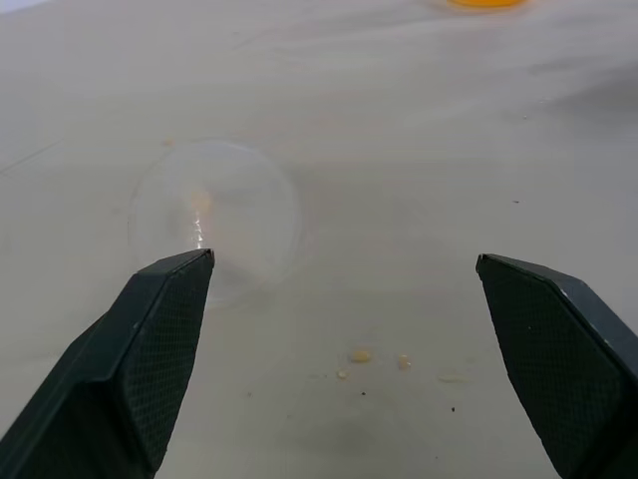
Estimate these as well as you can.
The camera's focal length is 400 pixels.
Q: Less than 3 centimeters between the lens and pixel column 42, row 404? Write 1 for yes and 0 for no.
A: 0
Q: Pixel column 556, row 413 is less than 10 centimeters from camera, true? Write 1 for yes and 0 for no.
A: 1
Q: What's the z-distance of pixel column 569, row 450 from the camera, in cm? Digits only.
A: 6.6
